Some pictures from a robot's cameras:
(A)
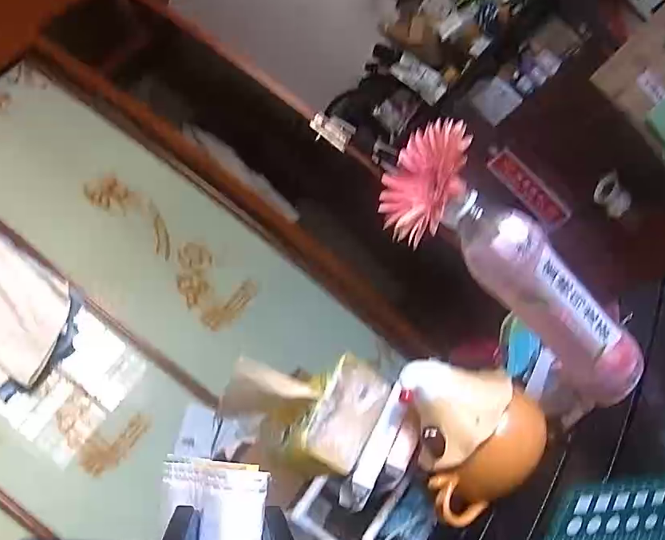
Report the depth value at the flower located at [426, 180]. 0.46 m
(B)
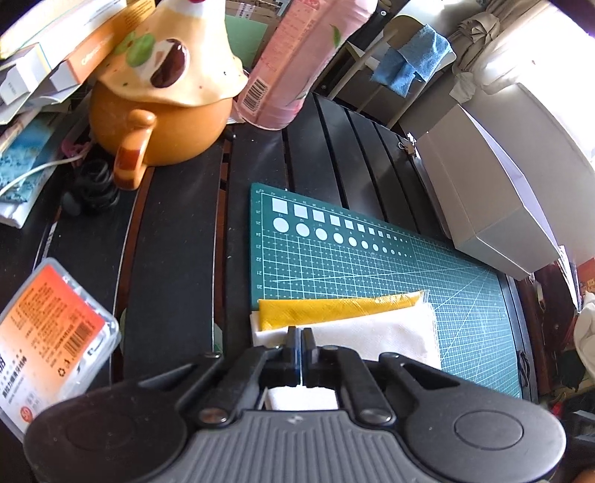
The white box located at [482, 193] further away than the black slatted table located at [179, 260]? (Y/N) Y
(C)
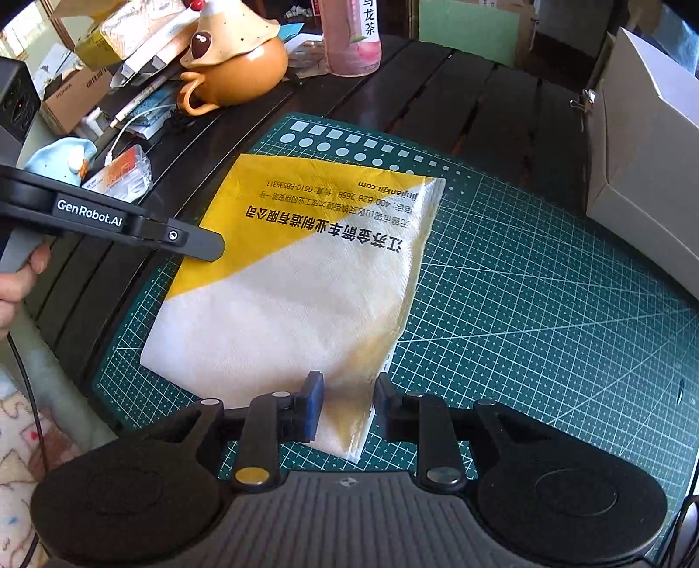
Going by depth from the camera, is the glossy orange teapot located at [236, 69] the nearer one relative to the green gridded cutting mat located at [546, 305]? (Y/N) N
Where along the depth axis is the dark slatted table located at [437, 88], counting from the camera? 0.27 m
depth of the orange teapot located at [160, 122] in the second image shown 0.13 m
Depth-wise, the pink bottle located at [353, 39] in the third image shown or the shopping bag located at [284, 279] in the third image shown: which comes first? The shopping bag
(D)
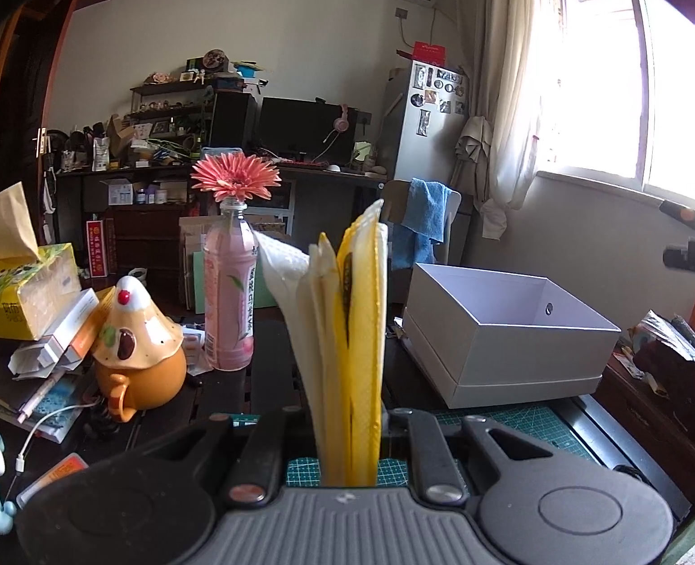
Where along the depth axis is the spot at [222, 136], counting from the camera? 1.59 m
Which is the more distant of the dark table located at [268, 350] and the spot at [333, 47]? The spot at [333, 47]
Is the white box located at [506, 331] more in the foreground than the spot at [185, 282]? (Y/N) Y
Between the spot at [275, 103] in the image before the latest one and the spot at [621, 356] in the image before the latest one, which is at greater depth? The spot at [275, 103] in the image before the latest one
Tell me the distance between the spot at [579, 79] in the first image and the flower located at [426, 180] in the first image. 1.65 m
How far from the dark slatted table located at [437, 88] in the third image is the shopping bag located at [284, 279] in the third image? 0.26 m
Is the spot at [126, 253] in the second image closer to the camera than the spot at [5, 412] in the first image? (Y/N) Y
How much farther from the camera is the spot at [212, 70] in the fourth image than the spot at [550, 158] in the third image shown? 1.42 m
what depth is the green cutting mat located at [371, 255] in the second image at 0.25 m
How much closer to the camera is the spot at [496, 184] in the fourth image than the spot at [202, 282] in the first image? 0.66 m
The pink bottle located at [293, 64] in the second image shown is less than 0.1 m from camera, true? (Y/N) N
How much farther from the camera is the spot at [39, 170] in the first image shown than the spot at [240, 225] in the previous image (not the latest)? 1.75 m
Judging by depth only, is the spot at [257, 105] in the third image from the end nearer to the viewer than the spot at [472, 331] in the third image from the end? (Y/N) Y
